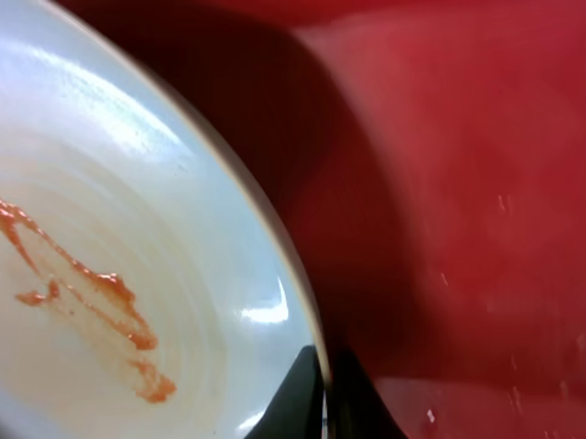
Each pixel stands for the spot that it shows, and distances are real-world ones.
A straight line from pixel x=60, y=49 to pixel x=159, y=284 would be 63 millimeters long.
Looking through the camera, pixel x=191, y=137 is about 93 millimeters away.
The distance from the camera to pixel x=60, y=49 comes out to 100 millimeters.
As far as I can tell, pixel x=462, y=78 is 70 millimeters from the camera.
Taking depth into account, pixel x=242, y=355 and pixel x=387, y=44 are 84 millimeters apart.
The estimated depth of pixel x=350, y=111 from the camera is 81 millimeters.
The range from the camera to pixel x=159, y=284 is 111 millimeters.
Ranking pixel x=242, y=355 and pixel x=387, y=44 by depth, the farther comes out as pixel x=242, y=355.
